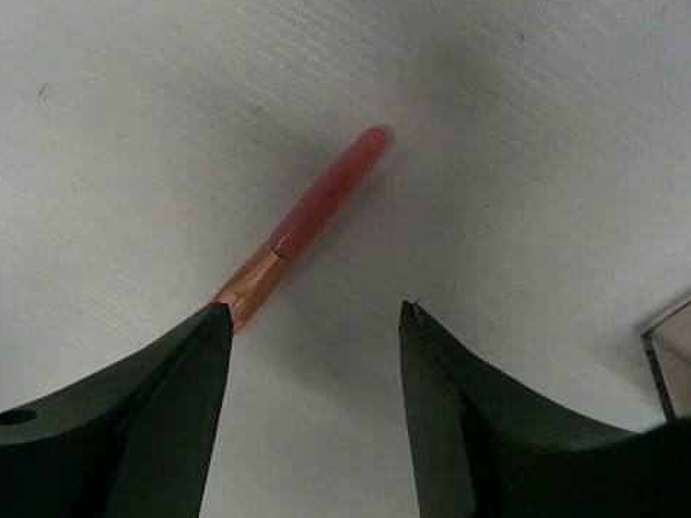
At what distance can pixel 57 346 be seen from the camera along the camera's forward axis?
238mm

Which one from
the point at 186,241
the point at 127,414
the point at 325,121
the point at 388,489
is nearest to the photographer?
the point at 127,414

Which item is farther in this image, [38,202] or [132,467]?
[38,202]

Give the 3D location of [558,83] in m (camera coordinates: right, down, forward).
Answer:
(0.051, -0.042, 0.136)

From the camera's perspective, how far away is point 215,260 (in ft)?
0.628

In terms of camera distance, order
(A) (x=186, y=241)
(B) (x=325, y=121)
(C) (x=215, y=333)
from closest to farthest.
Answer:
(C) (x=215, y=333)
(B) (x=325, y=121)
(A) (x=186, y=241)

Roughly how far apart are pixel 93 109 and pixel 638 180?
0.155m

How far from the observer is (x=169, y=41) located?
0.152m

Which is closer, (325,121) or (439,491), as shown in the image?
(439,491)

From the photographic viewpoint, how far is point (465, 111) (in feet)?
0.475

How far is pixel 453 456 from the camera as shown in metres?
0.085

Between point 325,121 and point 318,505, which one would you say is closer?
point 325,121

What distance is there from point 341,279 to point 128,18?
0.098 metres

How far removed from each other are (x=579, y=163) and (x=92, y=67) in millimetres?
138

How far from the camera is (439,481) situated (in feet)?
0.315

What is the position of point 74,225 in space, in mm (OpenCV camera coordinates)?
(-95, -12, 197)

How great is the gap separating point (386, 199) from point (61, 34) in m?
0.103

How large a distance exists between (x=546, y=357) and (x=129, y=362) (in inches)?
5.21

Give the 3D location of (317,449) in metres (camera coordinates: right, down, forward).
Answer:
(-0.012, 0.079, 0.236)

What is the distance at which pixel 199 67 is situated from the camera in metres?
0.154

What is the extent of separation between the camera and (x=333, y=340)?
0.200 meters

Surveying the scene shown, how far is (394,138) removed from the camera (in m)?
0.153
